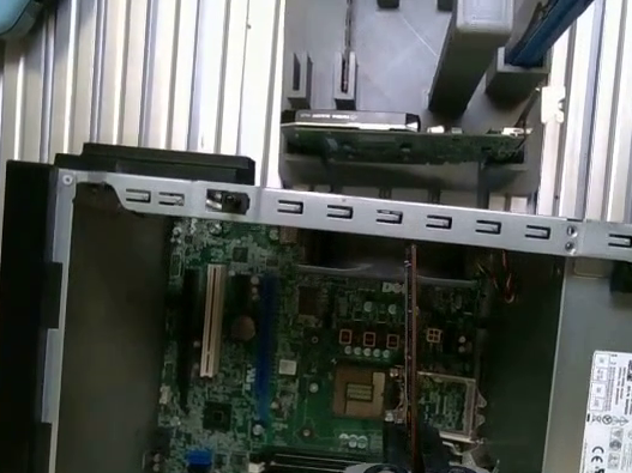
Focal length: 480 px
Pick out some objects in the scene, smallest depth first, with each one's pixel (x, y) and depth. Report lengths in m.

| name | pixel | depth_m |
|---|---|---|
| blue plastic part | [557, 16] | 0.274 |
| green circuit board | [505, 146] | 0.310 |
| gray plastic holder | [507, 85] | 0.347 |
| gray plastic holder | [299, 76] | 0.355 |
| blue plastic part | [269, 284] | 0.369 |
| blue plastic part | [203, 458] | 0.370 |

